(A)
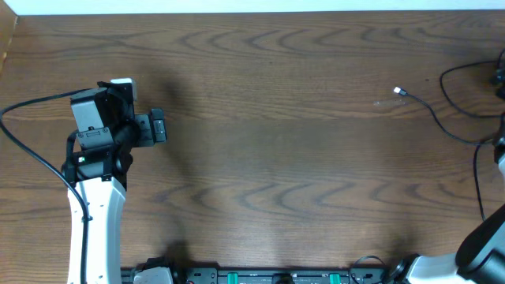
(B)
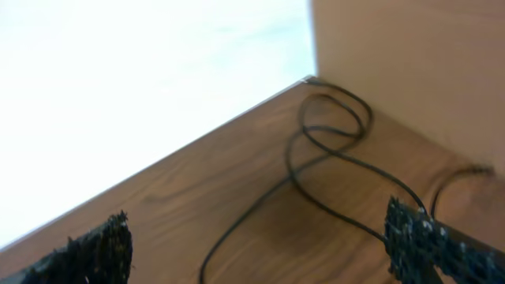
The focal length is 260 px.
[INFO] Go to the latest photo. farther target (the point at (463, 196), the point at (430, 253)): the point at (463, 196)
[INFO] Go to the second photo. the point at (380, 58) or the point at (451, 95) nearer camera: the point at (451, 95)
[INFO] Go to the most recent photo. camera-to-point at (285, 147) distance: 16 inches
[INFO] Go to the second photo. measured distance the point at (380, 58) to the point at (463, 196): 8 inches
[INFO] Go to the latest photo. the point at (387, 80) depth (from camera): 15 inches
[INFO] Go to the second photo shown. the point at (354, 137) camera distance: 16 inches
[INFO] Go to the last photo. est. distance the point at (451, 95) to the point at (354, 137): 5 inches
